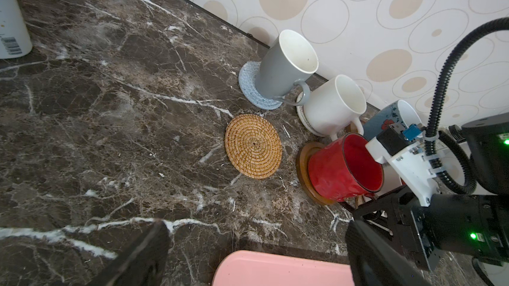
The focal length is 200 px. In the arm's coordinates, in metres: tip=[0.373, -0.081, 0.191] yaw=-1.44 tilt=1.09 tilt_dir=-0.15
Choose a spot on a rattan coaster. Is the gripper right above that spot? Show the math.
Rattan coaster: pixel (253, 145)
Going straight down, the gripper lands at: (179, 247)
Gap right in the image: about 0.088 m
Gap up in the image: about 0.136 m
Image right, in the arm's axes = (cos(yaw), sin(yaw)) = (cos(-1.44), sin(-1.44)) = (0.130, -0.991)
Image up, in the arm's axes = (-sin(yaw), cos(yaw)) = (0.991, 0.130)
Move = gap right * image right + gap up * image up = 0.088 * (0.130, -0.991) + 0.136 * (0.991, 0.130) = (0.146, -0.070) m
Target = tip + move = (0.373, -0.081) + (0.146, -0.070) = (0.519, -0.151) m
Distance to move = sqrt(0.146^2 + (-0.070)^2) = 0.162 m
Lined up (within 0.02 m)? 0.162 >= 0.02, so no
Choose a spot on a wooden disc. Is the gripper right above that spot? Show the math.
Wooden disc: pixel (310, 148)
Going straight down, the gripper lands at: (179, 247)
Gap right in the image: about 0.210 m
Gap up in the image: about 0.155 m
Image right, in the arm's axes = (cos(yaw), sin(yaw)) = (cos(-1.44), sin(-1.44)) = (0.130, -0.991)
Image up, in the arm's axes = (-sin(yaw), cos(yaw)) = (0.991, 0.130)
Move = gap right * image right + gap up * image up = 0.210 * (0.130, -0.991) + 0.155 * (0.991, 0.130) = (0.181, -0.188) m
Target = tip + move = (0.373, -0.081) + (0.181, -0.188) = (0.554, -0.269) m
Distance to move = sqrt(0.181^2 + (-0.188)^2) = 0.261 m
Lined up (within 0.02 m)? 0.261 >= 0.02, so no
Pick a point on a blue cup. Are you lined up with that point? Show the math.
Blue cup: pixel (400, 113)
Going straight down, the gripper lands at: (179, 247)
Gap right in the image: about 0.355 m
Gap up in the image: about 0.212 m
Image right, in the arm's axes = (cos(yaw), sin(yaw)) = (cos(-1.44), sin(-1.44)) = (0.130, -0.991)
Image up, in the arm's axes = (-sin(yaw), cos(yaw)) = (0.991, 0.130)
Move = gap right * image right + gap up * image up = 0.355 * (0.130, -0.991) + 0.212 * (0.991, 0.130) = (0.256, -0.324) m
Target = tip + move = (0.373, -0.081) + (0.256, -0.324) = (0.629, -0.405) m
Distance to move = sqrt(0.256^2 + (-0.324)^2) = 0.413 m
Lined up (within 0.02 m)? 0.413 >= 0.02, so no
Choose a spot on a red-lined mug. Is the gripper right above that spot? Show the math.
Red-lined mug: pixel (344, 171)
Going straight down, the gripper lands at: (179, 247)
Gap right in the image: about 0.194 m
Gap up in the image: about 0.086 m
Image right, in the arm's axes = (cos(yaw), sin(yaw)) = (cos(-1.44), sin(-1.44)) = (0.130, -0.991)
Image up, in the arm's axes = (-sin(yaw), cos(yaw)) = (0.991, 0.130)
Move = gap right * image right + gap up * image up = 0.194 * (0.130, -0.991) + 0.086 * (0.991, 0.130) = (0.110, -0.181) m
Target = tip + move = (0.373, -0.081) + (0.110, -0.181) = (0.483, -0.262) m
Distance to move = sqrt(0.110^2 + (-0.181)^2) = 0.212 m
Lined up (within 0.02 m)? 0.212 >= 0.02, so no
